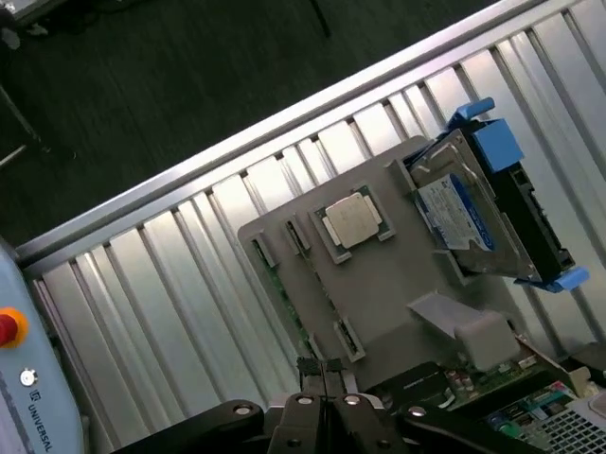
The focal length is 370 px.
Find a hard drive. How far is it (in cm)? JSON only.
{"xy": [463, 214], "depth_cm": 26.4}
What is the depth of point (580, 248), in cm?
36.1
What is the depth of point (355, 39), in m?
1.25
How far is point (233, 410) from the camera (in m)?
0.10
